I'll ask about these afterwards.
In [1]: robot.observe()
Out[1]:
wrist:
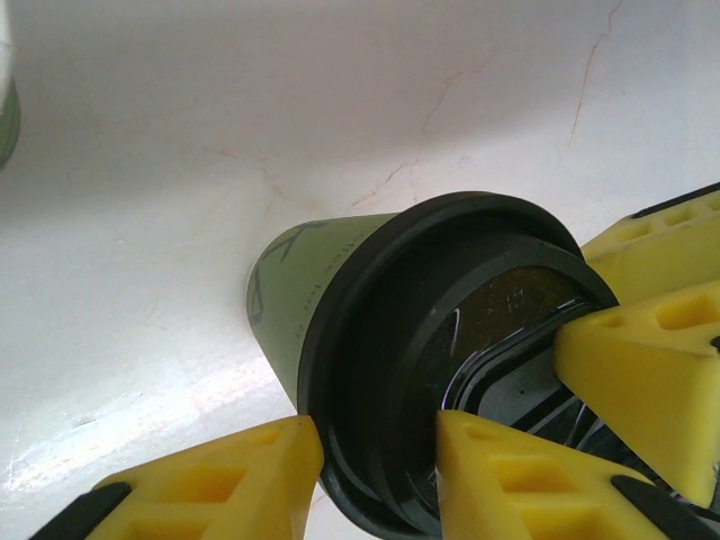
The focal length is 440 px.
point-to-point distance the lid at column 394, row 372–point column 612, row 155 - 288 mm
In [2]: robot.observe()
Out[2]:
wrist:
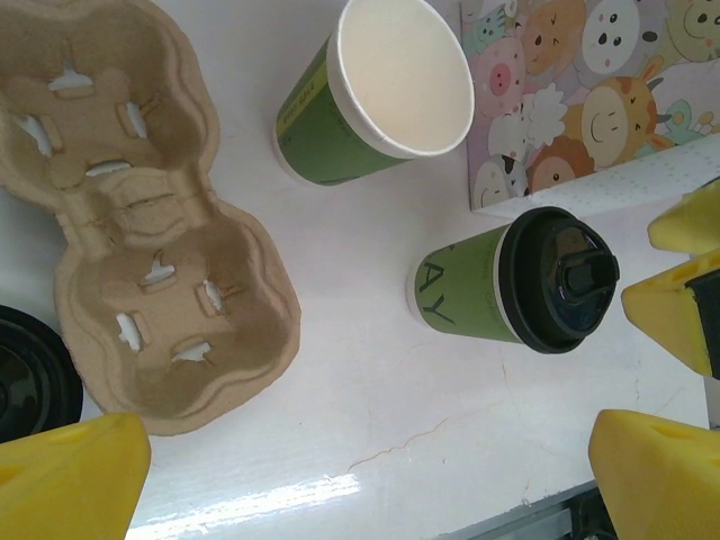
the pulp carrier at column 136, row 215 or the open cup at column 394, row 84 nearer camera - The pulp carrier
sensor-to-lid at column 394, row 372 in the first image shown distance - 84 mm
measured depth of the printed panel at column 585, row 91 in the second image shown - 303 mm
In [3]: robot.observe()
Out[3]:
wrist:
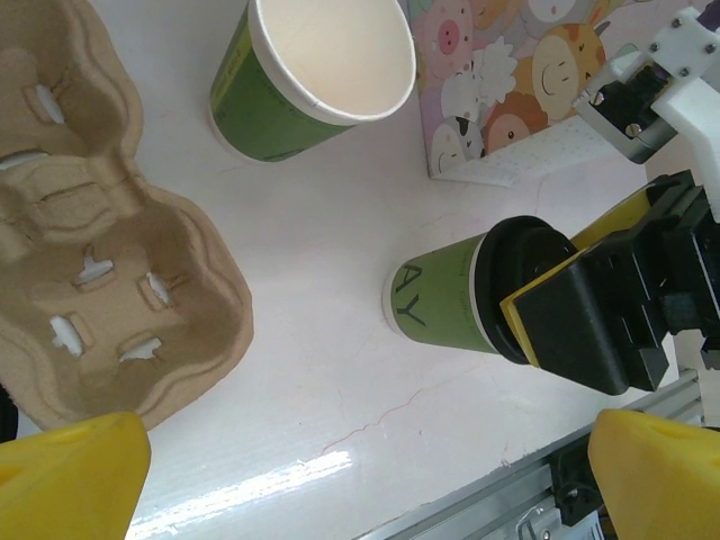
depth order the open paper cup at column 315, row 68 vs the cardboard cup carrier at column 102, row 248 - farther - The open paper cup
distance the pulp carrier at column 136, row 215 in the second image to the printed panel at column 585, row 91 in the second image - 294 mm
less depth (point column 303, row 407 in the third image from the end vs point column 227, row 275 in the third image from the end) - Point column 303, row 407 in the third image from the end
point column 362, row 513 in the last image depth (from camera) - 303 mm
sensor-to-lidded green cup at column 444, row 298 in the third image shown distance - 268 mm
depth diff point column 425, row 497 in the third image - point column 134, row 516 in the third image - 112 mm
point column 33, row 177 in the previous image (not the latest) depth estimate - 193 mm
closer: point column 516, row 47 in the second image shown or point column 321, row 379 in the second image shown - Point column 321, row 379 in the second image shown
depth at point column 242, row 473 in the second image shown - 259 mm
